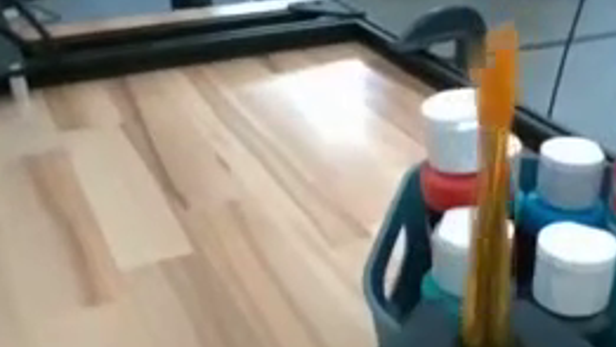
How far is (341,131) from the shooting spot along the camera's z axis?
22.65 inches

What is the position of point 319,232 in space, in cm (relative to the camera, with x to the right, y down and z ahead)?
(0.8, 3.5, 44.8)

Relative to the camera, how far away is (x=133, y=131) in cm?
58.6

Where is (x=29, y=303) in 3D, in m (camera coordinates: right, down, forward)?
(-0.137, 0.066, 0.397)

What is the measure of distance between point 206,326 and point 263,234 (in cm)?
8.7

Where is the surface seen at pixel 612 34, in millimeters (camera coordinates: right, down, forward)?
(1413, -647, 3449)

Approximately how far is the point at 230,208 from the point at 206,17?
35.4cm

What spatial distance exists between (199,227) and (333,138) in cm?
14.6

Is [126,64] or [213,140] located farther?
[126,64]

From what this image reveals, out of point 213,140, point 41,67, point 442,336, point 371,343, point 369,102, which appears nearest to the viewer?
point 442,336

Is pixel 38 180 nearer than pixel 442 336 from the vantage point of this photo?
No

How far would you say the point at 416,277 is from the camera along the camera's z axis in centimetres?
30.2

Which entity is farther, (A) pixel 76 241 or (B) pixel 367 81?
(B) pixel 367 81

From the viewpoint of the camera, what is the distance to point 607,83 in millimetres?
2893

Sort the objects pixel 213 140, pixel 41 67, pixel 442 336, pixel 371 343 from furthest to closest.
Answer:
pixel 41 67, pixel 213 140, pixel 371 343, pixel 442 336

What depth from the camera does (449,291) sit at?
0.25m

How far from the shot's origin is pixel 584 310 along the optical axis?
0.756ft

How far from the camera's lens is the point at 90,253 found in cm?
43.8

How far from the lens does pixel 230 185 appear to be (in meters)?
0.50

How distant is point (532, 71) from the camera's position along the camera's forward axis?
3.01m

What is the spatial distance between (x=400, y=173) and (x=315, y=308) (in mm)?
155

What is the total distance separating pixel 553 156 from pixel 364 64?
0.42m

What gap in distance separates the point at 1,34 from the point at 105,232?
0.979 ft
